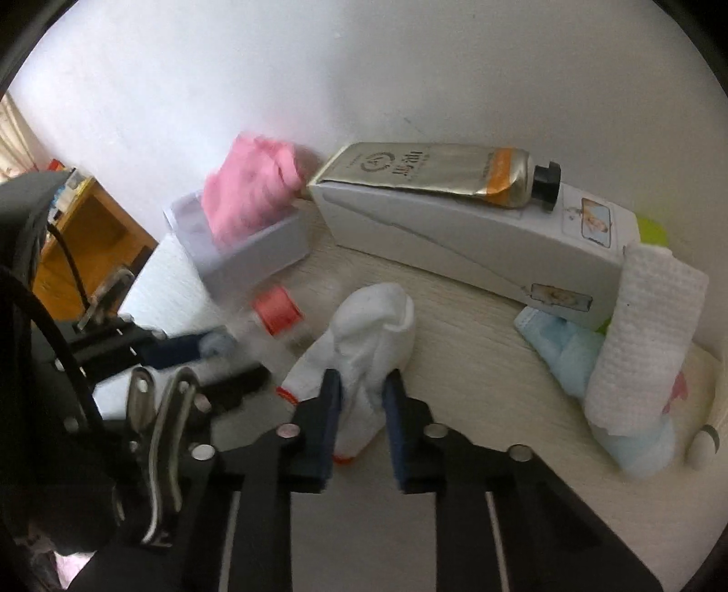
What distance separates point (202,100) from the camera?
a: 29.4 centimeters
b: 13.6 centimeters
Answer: b
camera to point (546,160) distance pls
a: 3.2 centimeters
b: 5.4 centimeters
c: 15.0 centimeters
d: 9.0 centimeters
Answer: d
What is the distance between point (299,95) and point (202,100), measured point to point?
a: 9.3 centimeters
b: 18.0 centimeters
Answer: a
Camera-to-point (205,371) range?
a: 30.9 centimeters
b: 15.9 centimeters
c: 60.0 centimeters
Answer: b
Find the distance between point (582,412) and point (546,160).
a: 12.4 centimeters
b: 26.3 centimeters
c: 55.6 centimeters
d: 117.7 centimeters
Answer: a
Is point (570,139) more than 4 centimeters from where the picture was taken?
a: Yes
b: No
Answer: a
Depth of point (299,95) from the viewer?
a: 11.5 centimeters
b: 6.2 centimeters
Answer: a
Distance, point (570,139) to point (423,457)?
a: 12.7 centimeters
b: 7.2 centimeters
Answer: a
